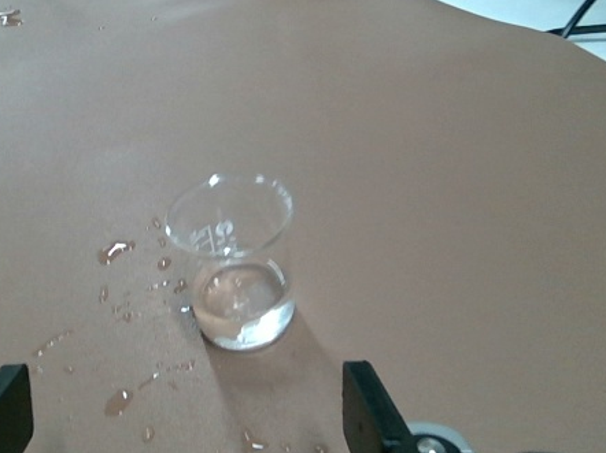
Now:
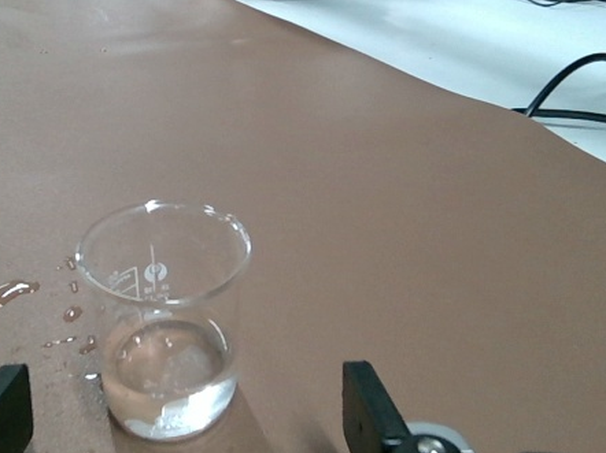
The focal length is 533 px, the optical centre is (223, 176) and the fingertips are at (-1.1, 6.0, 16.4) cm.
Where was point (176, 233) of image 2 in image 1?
[236, 198]
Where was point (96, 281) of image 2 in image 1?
[181, 243]
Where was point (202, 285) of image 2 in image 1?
[260, 236]
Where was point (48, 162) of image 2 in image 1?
[124, 137]
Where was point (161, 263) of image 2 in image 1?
[227, 221]
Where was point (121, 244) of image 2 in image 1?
[195, 211]
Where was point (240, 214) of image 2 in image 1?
[289, 172]
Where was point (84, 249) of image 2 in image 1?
[169, 221]
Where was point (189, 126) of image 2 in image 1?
[241, 87]
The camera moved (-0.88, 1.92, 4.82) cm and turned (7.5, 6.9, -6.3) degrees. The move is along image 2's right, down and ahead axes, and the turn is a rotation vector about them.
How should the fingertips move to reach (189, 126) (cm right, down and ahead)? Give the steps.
Same point in image 1: (241, 87)
Lens distortion: small
Without the rotation = (241, 87) rotated by (-7.5, -6.9, 6.3) degrees = (183, 156)
Parallax in y = 156 − 126 = 30 px
Pixels from centre = 156 − 176 = -20 px
Depth = (focal length × move down − pixels from centre × move ahead) / parallax = (533 × 1.92 − (-20) × 4.82) / 30 = (1023.36 − (-96.4)) / 30 = 1119.76 / 30 = 37.3 cm
Right of the camera = (x − centre x) × depth / focal length = (189 − 223) × 37.3 / 533 = -2.4 cm
Down from the camera = (y − centre y) × depth / focal length = (126 − 176) × 37.3 / 533 = -3.5 cm
From the fingertips = (right, down, depth) − fingertips = (-2.4, -3.5, 37.3) − (-1.1, 6.0, 16.4) = (-1.3, -9.5, 20.9) cm
If I closed now, would that point be between the fingertips? no
